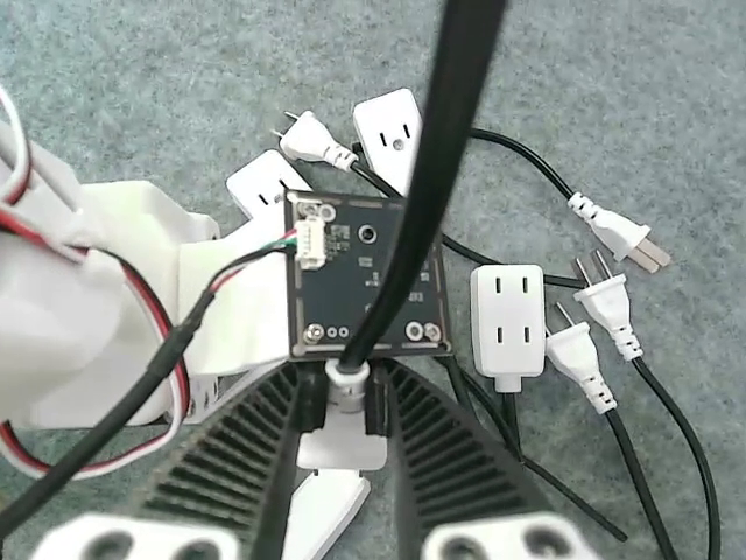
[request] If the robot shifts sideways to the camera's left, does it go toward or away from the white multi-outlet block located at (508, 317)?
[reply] away from
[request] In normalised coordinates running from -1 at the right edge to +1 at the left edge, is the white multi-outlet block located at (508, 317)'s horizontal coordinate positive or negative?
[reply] negative
